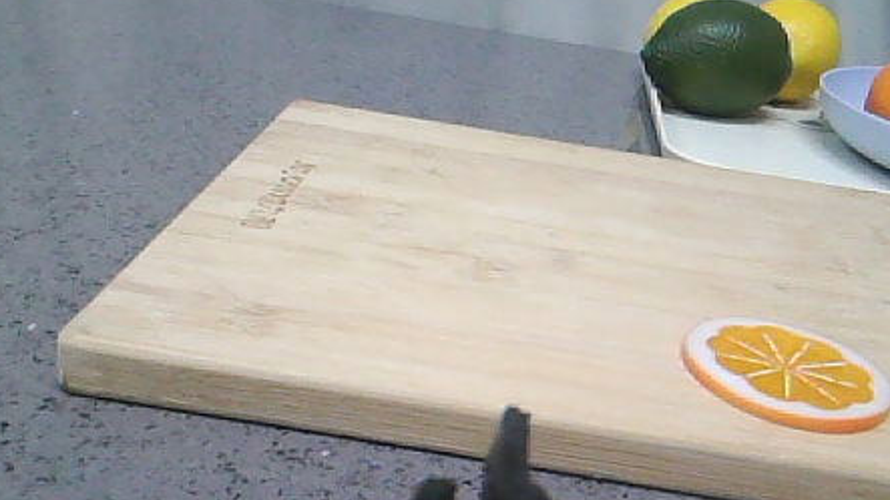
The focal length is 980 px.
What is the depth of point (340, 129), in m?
0.43
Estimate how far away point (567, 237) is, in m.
0.35
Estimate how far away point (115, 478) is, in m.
0.23
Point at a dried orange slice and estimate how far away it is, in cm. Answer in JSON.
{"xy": [788, 372], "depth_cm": 27.8}
